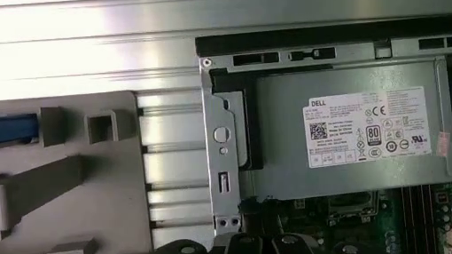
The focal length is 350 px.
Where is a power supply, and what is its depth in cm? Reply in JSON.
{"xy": [349, 130], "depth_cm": 21.5}
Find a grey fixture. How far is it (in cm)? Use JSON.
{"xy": [83, 184], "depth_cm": 35.5}
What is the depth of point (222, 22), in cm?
36.9
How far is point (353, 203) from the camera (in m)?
0.354
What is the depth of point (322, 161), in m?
0.214
